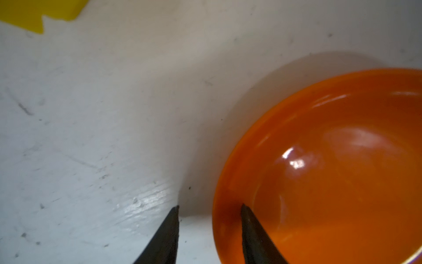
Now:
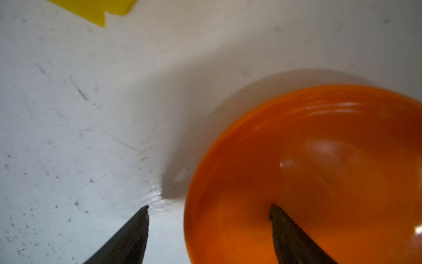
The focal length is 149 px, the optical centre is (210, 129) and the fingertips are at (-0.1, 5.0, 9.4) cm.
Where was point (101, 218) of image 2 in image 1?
[58, 248]
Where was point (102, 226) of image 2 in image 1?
[59, 256]
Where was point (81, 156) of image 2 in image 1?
[27, 179]
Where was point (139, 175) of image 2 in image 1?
[101, 195]
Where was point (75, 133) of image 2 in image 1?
[18, 154]
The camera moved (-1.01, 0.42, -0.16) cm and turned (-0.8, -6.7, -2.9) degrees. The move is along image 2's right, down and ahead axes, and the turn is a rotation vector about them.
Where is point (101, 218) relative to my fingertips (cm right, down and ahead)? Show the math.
Same point in image 1: (58, 248)
Lens distortion: small
Without the rotation = (58, 248) rotated by (0.8, 6.7, 2.9) degrees = (86, 226)
Parallax in x = 86 - 101 = -15 px
Pixels from centre = 86 - 210 = -124 px
Depth = (focal length * move right - pixels from centre * move ahead) / parallax = (149 * (-1.01) - (-124) * (-0.16)) / (-15) = (-150.49 - 19.84) / (-15) = -170.33 / (-15) = 11.4 cm
Right of the camera ≈ -8.4 cm
Down from the camera ≈ 6.4 cm
Offset = (right, down, depth) - fingertips = (-8.4, 6.4, 11.4) - (-0.1, 5.0, 9.4) = (-8.3, 1.4, 2.0) cm
If I closed now, would that point be between the fingertips? no
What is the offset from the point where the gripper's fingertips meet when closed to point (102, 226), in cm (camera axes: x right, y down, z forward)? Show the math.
Same point in image 1: (59, 256)
Lens distortion: small
Without the rotation = (59, 256) rotated by (0.8, 6.7, 2.9) degrees = (87, 233)
Parallax in x = 87 - 102 = -15 px
Pixels from centre = 87 - 210 = -123 px
Depth = (focal length * move right - pixels from centre * move ahead) / parallax = (149 * (-1.01) - (-123) * (-0.16)) / (-15) = (-150.49 - 19.68) / (-15) = -170.17 / (-15) = 11.3 cm
Right of the camera ≈ -8.3 cm
Down from the camera ≈ 6.9 cm
Offset = (right, down, depth) - fingertips = (-8.3, 6.9, 11.3) - (-0.1, 5.0, 9.4) = (-8.2, 1.9, 1.9) cm
If I closed now, would that point be between the fingertips? no
